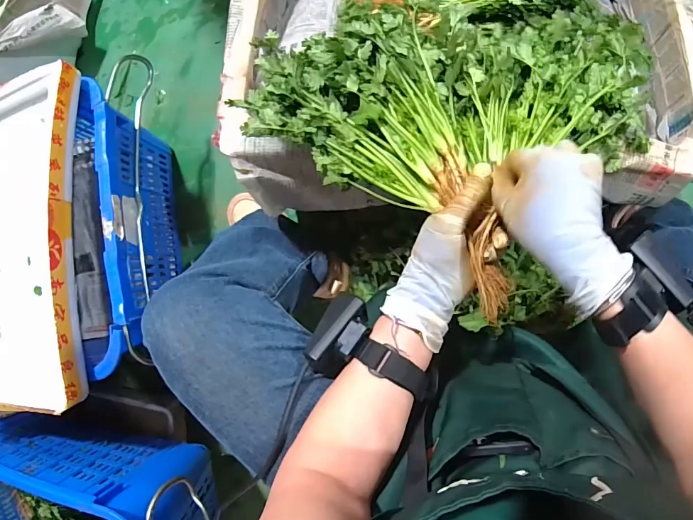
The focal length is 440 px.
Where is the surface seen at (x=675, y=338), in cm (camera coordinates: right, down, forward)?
(23.4, 5.2, 24.5)

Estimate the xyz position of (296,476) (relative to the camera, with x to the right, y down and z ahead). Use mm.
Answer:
(-43, 161, 301)

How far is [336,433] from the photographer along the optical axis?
0.325 meters

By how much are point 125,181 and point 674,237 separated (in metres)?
0.795

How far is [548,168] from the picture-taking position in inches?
11.18

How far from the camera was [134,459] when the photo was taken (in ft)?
1.926

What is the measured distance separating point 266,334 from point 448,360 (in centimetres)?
23.1

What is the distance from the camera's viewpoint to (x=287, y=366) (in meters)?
0.368

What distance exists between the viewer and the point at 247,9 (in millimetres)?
462

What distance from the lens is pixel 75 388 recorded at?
47.1cm

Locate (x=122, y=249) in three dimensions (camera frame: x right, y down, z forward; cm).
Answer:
(-29.7, -2.0, 52.4)

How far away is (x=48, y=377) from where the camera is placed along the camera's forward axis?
0.448 m

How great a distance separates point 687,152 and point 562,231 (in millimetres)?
295

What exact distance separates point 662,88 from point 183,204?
0.849 metres

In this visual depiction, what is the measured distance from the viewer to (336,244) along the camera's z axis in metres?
0.749

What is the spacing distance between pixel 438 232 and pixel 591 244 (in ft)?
0.416

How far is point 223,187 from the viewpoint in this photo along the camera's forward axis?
2.696 ft
